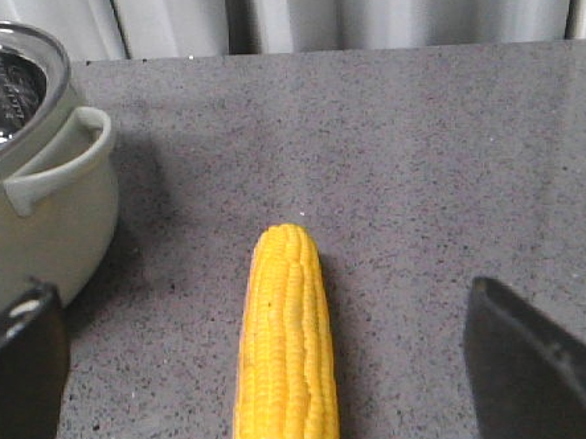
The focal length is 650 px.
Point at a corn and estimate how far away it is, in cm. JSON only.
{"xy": [286, 406], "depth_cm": 28.9}
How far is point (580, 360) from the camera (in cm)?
7.7
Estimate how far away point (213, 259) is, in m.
0.44
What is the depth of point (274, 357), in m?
0.31
